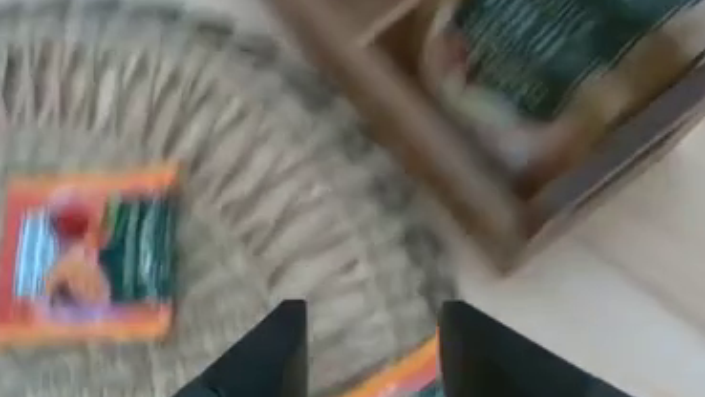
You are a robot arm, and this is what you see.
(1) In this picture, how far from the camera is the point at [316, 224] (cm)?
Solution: About 22.6 cm from the camera.
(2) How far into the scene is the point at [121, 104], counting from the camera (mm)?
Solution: About 256 mm.
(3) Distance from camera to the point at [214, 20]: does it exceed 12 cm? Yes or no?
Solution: yes
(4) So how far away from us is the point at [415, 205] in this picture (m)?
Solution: Estimated at 0.224 m.
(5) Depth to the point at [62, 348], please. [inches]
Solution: Roughly 8.8 in.
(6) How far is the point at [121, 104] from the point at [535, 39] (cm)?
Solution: My estimate is 16.9 cm.
